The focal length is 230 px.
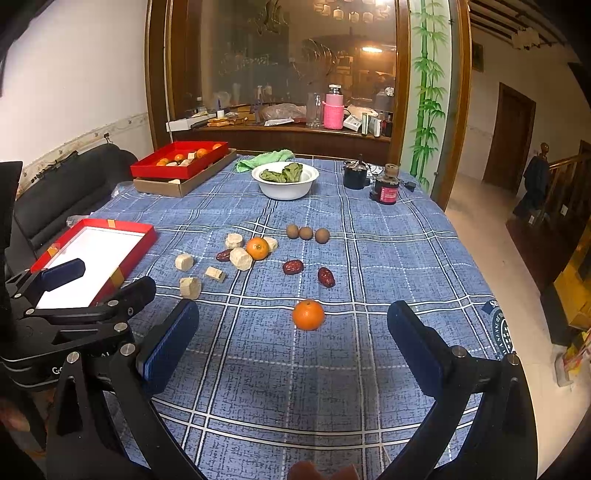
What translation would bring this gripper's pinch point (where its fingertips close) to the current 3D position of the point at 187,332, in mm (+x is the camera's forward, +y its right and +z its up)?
(-41, -48, -5)

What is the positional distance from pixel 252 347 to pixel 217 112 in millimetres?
1248

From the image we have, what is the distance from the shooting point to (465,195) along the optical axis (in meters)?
2.198

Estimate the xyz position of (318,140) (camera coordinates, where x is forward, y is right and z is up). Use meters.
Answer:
(0.843, 0.103, 0.402)

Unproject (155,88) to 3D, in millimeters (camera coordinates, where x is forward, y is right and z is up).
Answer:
(1059, -919, 1025)

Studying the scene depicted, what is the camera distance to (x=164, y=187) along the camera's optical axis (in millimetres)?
512

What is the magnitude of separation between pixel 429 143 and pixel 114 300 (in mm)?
1105

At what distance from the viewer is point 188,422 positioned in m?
0.144

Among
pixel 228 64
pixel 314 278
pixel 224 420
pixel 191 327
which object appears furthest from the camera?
pixel 228 64

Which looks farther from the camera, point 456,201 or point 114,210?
point 456,201

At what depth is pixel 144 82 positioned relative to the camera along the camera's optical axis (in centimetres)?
114.7

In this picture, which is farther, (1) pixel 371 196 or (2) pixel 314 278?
(1) pixel 371 196

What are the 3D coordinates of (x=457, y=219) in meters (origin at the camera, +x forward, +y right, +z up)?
(1.718, 1.548, 0.198)

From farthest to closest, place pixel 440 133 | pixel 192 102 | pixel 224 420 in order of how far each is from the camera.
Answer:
pixel 192 102 → pixel 440 133 → pixel 224 420

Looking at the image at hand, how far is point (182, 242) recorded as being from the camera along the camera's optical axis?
37.0 centimetres

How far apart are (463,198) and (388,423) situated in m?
2.845

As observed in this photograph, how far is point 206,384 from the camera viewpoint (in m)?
0.180

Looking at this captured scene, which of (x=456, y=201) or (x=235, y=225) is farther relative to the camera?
(x=456, y=201)

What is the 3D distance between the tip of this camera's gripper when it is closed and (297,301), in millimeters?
147

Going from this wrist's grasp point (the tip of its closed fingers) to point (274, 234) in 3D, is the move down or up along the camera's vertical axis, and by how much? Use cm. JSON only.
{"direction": "up", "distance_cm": 4.7}

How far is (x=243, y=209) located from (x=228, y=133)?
0.696 m

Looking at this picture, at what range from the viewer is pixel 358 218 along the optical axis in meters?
0.433

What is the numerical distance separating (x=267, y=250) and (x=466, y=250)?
35.2 centimetres

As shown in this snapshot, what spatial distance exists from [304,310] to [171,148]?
0.768 metres

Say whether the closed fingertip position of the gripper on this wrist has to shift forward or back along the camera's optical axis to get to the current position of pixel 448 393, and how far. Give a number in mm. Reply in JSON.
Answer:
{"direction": "back", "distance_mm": 83}

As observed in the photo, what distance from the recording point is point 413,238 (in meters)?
0.371

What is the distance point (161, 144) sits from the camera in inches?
51.28
